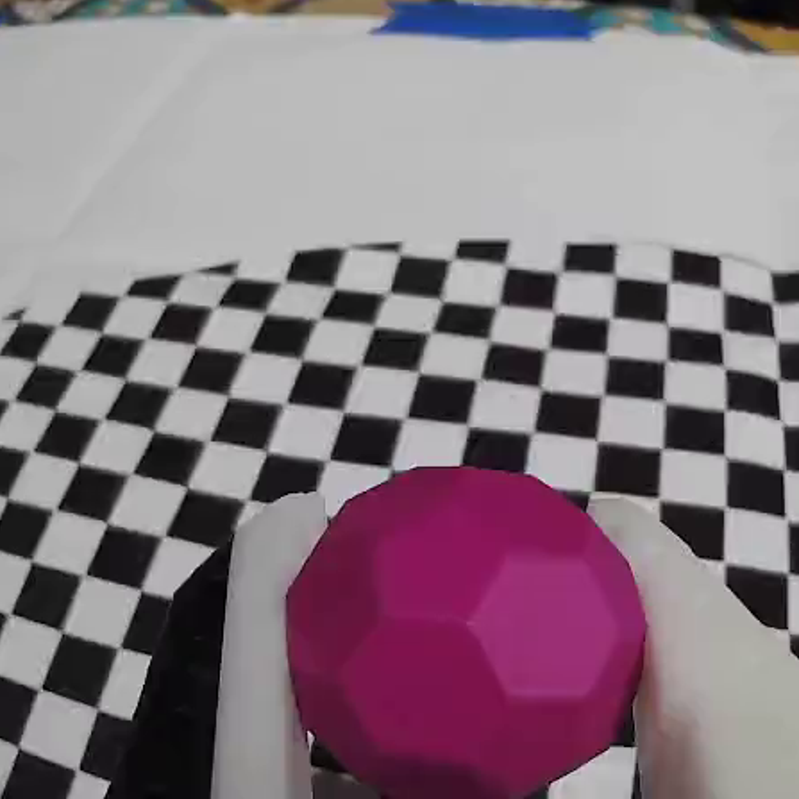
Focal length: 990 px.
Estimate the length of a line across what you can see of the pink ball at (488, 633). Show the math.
Real size ~ 3.4 cm
Opposite edges: (288, 633), (644, 633)
Size in pixels = 644 - 288 = 356 px
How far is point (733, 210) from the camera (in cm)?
39.5
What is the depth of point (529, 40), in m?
0.508
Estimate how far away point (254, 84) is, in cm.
47.5
